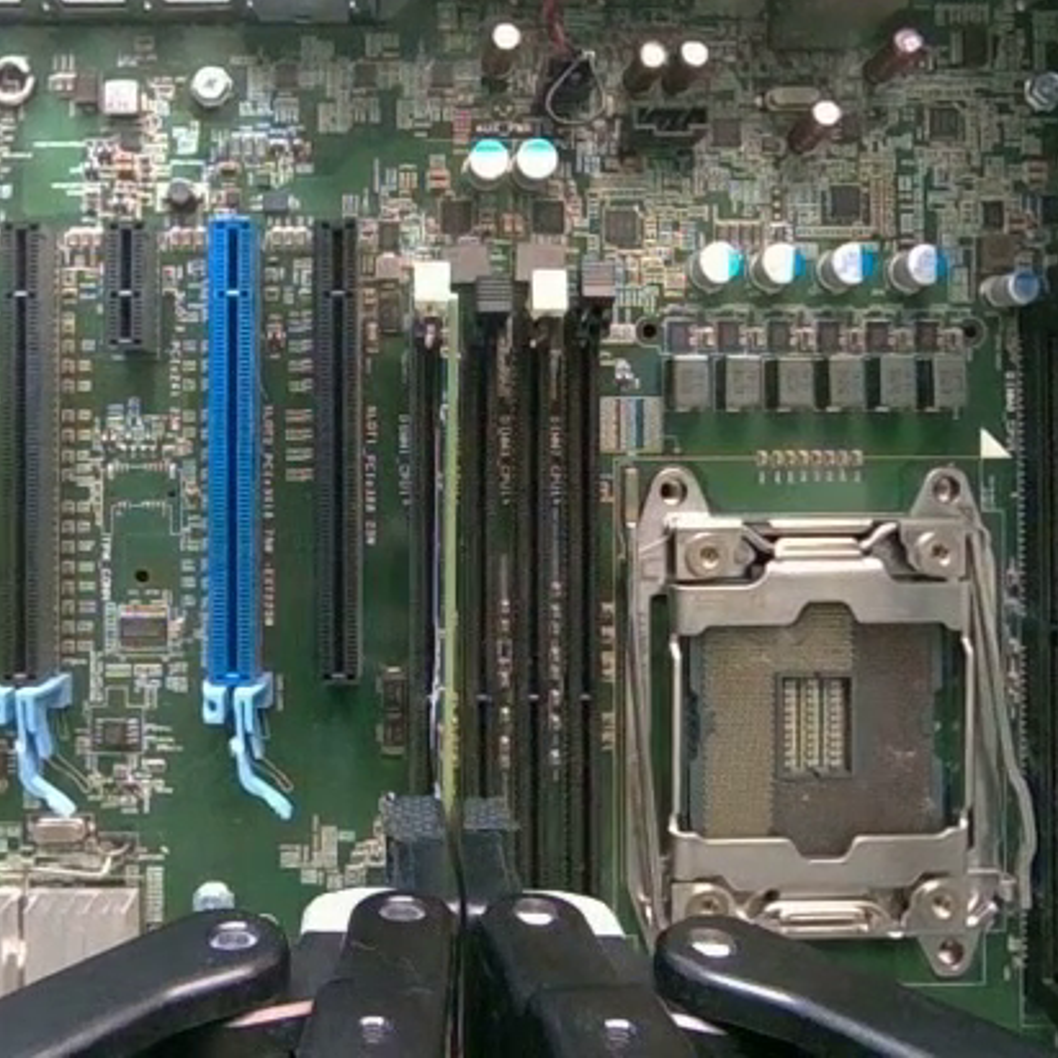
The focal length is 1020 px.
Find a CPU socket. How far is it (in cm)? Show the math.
Pixel: (814, 711)
Edges: (825, 937), (829, 517)
Span in the image = sqrt((829 - 825)^2 + (937 - 517)^2) = 420 px
Actual span ≈ 8.4 cm
Depth = focal length * actual span / span in the image = 1020 * 8.4 / 420 = 20.4 cm
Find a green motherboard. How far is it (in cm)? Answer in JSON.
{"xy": [145, 850], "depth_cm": 20.4}
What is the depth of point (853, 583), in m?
0.199
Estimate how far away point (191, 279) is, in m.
0.206
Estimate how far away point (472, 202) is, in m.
0.207
